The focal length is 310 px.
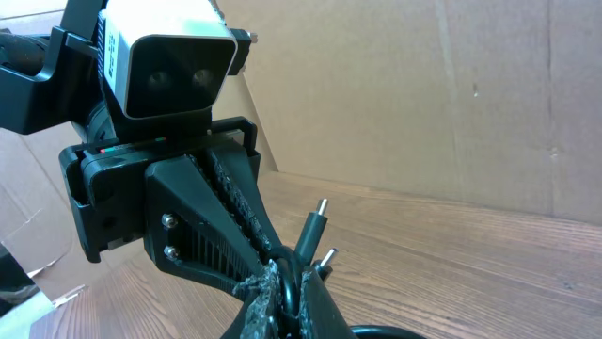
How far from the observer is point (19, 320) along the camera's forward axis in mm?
815

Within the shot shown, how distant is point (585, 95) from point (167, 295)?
82.7 cm

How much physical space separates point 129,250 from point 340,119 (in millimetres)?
740

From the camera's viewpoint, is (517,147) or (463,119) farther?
(463,119)

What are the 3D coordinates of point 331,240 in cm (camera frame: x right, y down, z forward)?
(7.1, 15.5, 65.4)

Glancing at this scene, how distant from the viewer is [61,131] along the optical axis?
788 millimetres

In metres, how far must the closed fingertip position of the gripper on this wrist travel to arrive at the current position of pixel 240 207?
0.05

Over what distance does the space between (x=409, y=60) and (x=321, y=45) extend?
0.739 feet

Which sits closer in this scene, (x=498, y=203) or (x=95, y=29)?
(x=95, y=29)

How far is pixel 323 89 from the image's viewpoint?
77.3 centimetres

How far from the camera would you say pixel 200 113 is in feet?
0.53

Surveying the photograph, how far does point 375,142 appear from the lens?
72.2cm

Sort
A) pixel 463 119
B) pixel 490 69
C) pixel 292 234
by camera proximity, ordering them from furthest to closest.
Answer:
pixel 292 234
pixel 463 119
pixel 490 69

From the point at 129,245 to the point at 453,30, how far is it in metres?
0.99

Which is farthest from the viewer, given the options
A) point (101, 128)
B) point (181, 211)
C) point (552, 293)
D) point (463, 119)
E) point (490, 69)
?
point (463, 119)

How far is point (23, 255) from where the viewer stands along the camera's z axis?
0.77 meters

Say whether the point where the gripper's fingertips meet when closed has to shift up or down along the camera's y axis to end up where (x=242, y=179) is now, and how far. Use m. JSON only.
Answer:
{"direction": "up", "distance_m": 0.029}

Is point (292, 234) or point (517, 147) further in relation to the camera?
point (292, 234)

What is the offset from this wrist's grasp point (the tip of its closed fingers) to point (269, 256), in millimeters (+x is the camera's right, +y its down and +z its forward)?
(-12, 2, 33)

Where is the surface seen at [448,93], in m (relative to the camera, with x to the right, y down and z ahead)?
(0.268, -0.133, 0.543)

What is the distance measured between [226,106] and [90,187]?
0.96 m

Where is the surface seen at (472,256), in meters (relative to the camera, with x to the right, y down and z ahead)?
(0.281, 0.143, 0.489)

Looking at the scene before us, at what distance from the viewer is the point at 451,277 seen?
467 millimetres

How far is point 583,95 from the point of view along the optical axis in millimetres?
409

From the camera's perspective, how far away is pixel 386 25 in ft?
1.87

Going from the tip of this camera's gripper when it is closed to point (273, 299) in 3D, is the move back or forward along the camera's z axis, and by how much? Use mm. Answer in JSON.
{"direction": "back", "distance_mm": 26}

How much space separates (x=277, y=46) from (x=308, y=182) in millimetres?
410
